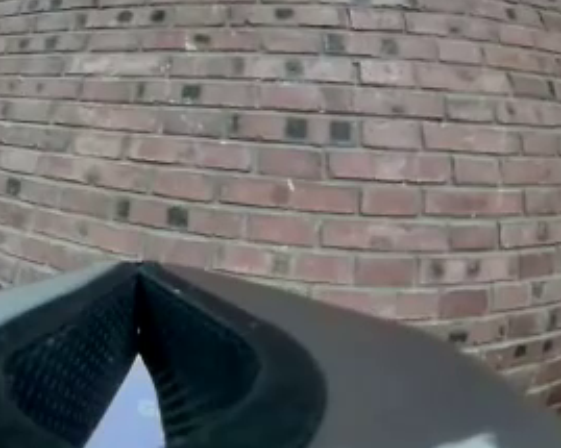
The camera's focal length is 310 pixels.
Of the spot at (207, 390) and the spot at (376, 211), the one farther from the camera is the spot at (376, 211).
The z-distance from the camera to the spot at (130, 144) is 533 millimetres.
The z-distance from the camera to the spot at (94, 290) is 83 millimetres.
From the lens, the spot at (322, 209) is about 590 millimetres away.
